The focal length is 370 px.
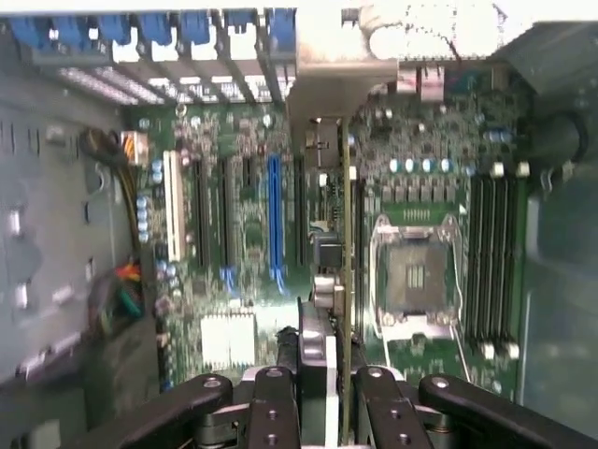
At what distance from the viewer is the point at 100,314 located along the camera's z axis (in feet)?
0.796

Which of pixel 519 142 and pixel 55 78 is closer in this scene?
pixel 55 78

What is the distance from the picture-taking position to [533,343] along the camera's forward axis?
0.295m

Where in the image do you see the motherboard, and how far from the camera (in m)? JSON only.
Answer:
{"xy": [244, 282], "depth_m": 0.308}

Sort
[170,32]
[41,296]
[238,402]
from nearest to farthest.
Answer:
[238,402] → [170,32] → [41,296]

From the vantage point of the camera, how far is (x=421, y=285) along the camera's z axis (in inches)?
12.05

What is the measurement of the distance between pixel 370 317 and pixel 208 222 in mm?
156

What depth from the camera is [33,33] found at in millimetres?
175

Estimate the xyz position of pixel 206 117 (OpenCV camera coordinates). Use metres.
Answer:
(-0.074, -0.090, 0.296)

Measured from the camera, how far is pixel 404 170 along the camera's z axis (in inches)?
11.70

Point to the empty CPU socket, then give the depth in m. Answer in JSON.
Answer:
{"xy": [416, 275], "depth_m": 0.305}

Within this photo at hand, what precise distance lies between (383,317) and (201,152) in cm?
20.3

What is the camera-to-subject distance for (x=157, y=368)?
0.296m

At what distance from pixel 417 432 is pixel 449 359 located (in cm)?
27.0

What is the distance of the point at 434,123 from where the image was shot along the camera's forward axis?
29.4 centimetres

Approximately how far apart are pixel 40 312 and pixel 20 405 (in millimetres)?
47

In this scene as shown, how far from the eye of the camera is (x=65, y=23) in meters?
0.172

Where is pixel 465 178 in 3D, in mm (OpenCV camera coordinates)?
(136, -41, 297)

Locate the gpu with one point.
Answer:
[345,215]

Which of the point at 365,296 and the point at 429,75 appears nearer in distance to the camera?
the point at 429,75

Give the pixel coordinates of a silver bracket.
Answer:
(327, 89)
